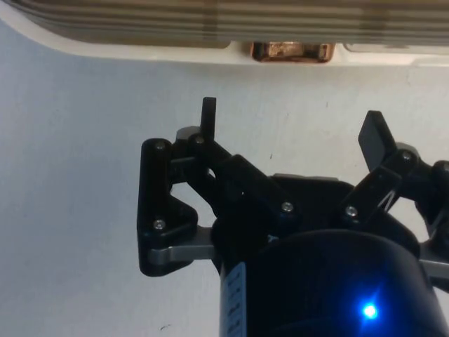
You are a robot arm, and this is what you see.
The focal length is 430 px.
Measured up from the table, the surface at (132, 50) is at 0.141 m.
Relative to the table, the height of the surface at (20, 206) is 0.000 m.
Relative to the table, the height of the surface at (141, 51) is 0.140 m.
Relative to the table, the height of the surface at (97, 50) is 0.141 m.
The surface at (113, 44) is 0.143 m above the table.
